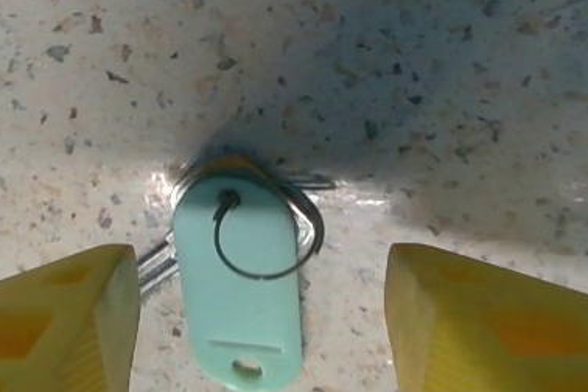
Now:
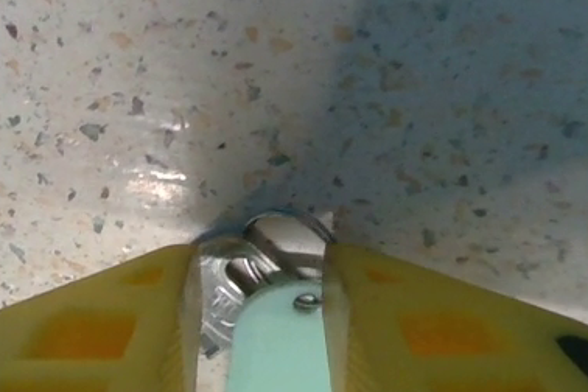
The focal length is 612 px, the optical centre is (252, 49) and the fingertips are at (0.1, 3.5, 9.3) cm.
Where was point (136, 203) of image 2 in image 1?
[102, 120]
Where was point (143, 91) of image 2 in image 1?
[100, 8]
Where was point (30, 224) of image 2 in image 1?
[8, 151]
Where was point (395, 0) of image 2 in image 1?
out of view
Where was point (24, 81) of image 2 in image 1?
out of view
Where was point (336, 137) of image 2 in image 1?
[277, 36]
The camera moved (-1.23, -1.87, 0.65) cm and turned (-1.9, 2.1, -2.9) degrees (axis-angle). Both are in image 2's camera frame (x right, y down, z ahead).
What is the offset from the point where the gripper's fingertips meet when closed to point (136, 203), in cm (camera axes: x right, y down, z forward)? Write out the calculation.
Match in image 1: (102, 120)
Lens distortion: small
With the camera's turn undone = (102, 120) rotated by (1.9, -2.1, 2.9) degrees = (76, 92)
Shift in y = 92 - 203 = -111 px
Pixels from centre = 92 - 49 = 43 px
Depth = (focal length × move down - pixels from centre × move ahead) / shift = (612 × (-1.87) - 43 × 0.65) / (-111) = (-1144.44 - 27.95) / (-111) = -1172.39 / (-111) = 10.6 cm
Right of the camera = (x - centre x) × depth / focal length = (136 - 252) × 10.6 / 612 = -2.0 cm
Down from the camera = (y - centre y) × depth / focal length = (203 - 49) × 10.6 / 612 = 2.7 cm
Offset = (right, down, depth) - fingertips = (-2.0, 2.7, 10.6) - (0.1, 3.5, 9.3) = (-2.1, -0.8, 1.3) cm
Between the fingers? maybe
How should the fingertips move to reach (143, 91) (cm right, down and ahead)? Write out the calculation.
Match in image 1: (100, 8)
Lens distortion: small
With the camera's turn undone = (100, 8) rotated by (1.9, -2.1, 2.9) degrees = (78, -21)
Shift in y = -21 - 91 = -112 px
Pixels from centre = -21 - 49 = -70 px
Depth = (focal length × move down - pixels from centre × move ahead) / shift = (612 × (-1.87) - (-70) × 0.65) / (-112) = (-1144.44 - (-45.5)) / (-112) = -1098.94 / (-112) = 9.8 cm
Right of the camera = (x - centre x) × depth / focal length = (143 - 252) × 9.8 / 612 = -1.7 cm
Down from the camera = (y - centre y) × depth / focal length = (91 - 49) × 9.8 / 612 = 0.7 cm
Offset = (right, down, depth) - fingertips = (-1.7, 0.7, 9.8) - (0.1, 3.5, 9.3) = (-1.8, -2.8, 0.5) cm
Between the fingers? no
